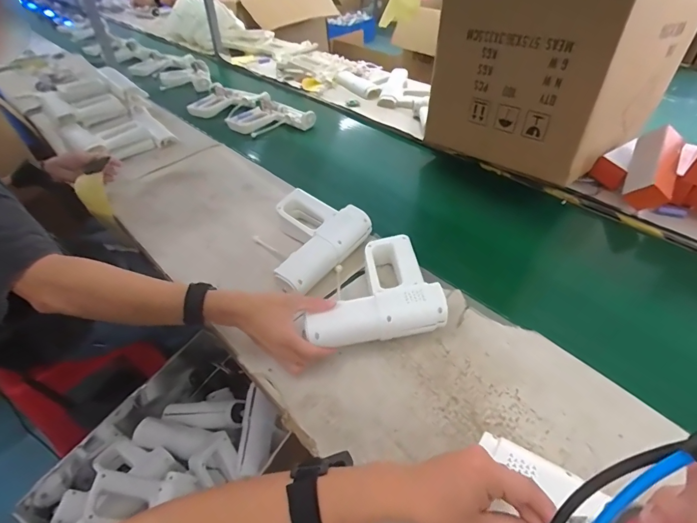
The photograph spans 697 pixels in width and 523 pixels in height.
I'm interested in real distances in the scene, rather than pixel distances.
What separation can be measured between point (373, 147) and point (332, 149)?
15.6 cm

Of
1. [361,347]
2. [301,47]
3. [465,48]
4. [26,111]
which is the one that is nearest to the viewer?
[361,347]

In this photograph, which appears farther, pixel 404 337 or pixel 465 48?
pixel 465 48

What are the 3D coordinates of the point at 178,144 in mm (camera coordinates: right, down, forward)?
(-505, -347, 1148)

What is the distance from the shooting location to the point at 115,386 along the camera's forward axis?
1072mm

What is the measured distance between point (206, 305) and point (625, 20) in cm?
79.6

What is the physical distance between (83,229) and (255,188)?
55.9 cm

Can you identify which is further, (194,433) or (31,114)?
(31,114)

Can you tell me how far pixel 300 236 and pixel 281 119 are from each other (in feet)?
1.865

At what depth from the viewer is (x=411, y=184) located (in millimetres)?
1163

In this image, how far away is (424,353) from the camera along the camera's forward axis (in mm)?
579

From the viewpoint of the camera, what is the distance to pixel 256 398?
90.3 cm

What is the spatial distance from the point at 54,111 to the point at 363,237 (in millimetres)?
1221

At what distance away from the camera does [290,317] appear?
1.788 feet

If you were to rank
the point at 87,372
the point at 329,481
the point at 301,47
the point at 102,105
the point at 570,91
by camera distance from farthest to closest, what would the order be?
the point at 301,47 > the point at 102,105 > the point at 87,372 > the point at 570,91 > the point at 329,481

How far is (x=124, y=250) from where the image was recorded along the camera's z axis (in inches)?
43.01

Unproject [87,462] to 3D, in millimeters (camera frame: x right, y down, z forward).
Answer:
(-584, 450, 868)

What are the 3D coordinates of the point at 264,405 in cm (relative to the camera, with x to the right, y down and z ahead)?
(-19.8, 34.1, 91.5)

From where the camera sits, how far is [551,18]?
69.5 cm

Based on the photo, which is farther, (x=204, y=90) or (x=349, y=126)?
(x=204, y=90)

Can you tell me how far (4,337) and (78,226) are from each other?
0.433 meters

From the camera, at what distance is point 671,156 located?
0.784 m

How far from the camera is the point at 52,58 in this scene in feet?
6.061
